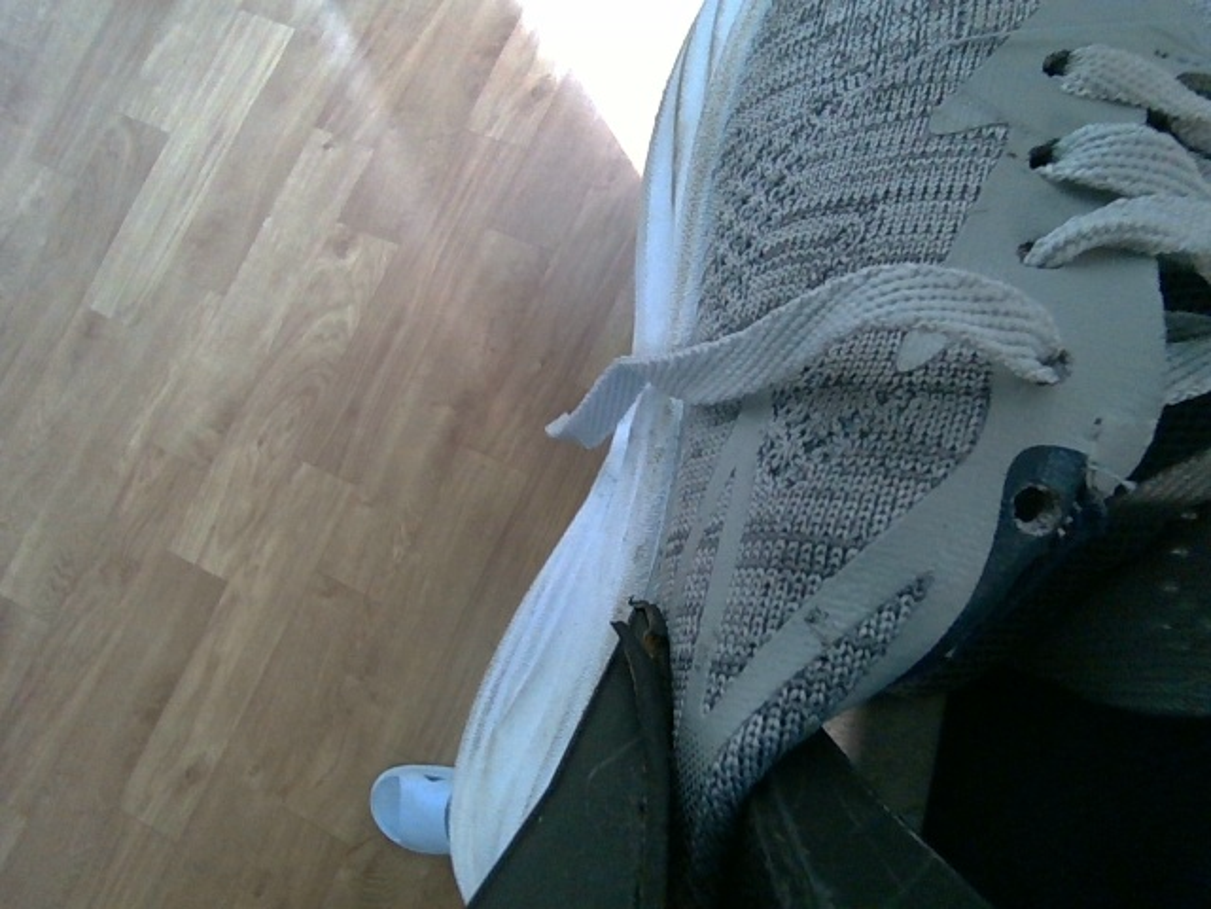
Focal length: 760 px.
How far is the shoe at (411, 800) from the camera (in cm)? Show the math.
Physical span ≈ 6.7 cm
Edges: (411, 766), (411, 849)
Apparent span = 849 - 766 = 83 px
Depth = focal length × physical span / apparent span = 760 × 6.7 / 83 = 61.3 cm
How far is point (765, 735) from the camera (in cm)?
6.9
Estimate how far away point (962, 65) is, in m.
0.09
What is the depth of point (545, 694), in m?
0.13
